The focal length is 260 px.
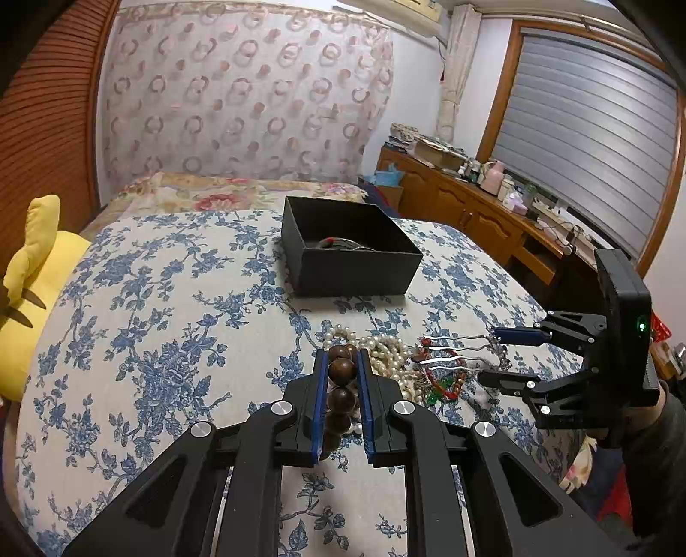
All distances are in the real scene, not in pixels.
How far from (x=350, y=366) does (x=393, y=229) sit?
0.239 meters

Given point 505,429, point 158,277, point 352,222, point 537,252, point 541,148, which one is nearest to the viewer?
point 505,429

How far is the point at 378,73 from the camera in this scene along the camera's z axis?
1609 millimetres

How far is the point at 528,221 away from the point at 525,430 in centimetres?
145.5

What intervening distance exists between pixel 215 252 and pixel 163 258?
0.065 m

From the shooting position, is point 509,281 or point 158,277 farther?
point 509,281

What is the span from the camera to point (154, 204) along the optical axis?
854 millimetres

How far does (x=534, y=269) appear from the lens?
1087mm

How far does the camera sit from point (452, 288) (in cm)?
33.8

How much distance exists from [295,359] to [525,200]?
1798 millimetres

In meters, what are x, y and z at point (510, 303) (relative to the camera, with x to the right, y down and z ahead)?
(0.261, 0.019, 0.352)

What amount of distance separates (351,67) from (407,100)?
624mm

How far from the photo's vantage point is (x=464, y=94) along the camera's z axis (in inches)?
63.20

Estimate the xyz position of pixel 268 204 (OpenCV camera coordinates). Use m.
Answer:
(-0.325, -0.383, 1.084)

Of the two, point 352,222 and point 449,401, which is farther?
point 352,222

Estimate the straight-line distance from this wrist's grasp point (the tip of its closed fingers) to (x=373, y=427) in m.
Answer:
0.059

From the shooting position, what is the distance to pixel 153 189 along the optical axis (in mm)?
923

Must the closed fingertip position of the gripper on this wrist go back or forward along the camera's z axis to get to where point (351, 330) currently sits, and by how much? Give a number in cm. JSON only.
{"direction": "forward", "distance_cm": 10.8}

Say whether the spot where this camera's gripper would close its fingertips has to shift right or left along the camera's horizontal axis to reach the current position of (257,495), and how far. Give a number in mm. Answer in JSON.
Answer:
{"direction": "left", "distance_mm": 19}

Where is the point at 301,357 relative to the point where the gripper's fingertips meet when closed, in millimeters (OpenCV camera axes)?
(-32, 18, 72)

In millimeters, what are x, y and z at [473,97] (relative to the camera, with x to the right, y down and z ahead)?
(1092, -1617, 1545)

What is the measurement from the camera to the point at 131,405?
4.98 inches

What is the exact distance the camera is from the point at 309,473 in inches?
5.24

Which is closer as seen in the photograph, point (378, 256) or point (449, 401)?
point (449, 401)

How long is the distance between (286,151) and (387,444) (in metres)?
2.193

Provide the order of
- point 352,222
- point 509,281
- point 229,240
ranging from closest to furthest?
point 229,240 → point 352,222 → point 509,281

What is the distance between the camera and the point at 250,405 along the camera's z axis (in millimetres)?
160
